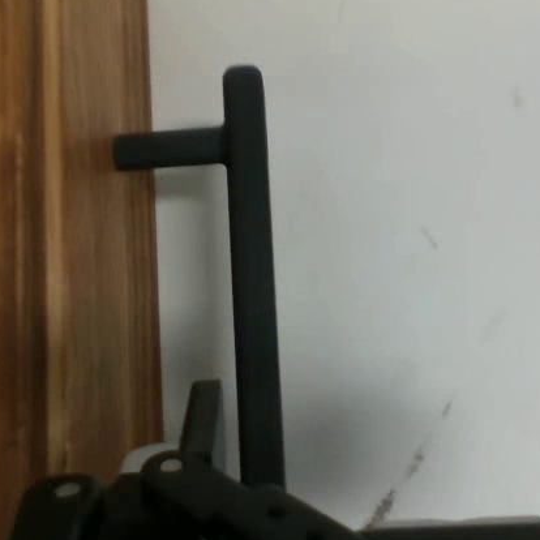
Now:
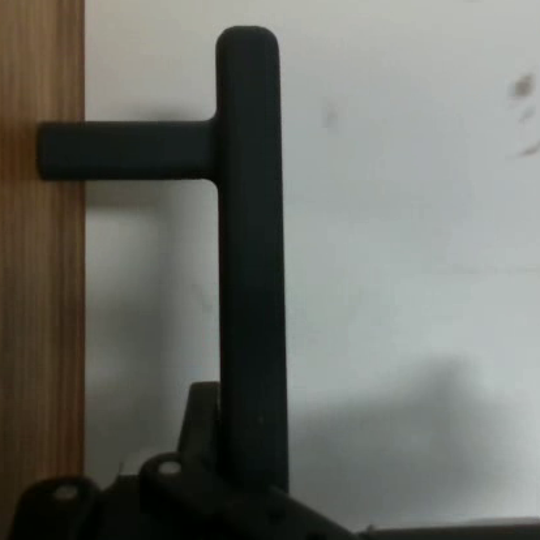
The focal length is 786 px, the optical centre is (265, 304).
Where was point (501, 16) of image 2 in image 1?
out of view
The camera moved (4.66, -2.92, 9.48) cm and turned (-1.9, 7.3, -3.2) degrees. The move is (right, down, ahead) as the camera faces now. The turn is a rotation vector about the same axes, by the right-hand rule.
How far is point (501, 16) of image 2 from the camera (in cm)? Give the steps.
Match in image 1: out of view, so can't triangulate
Depth by eye: about 24.3 cm
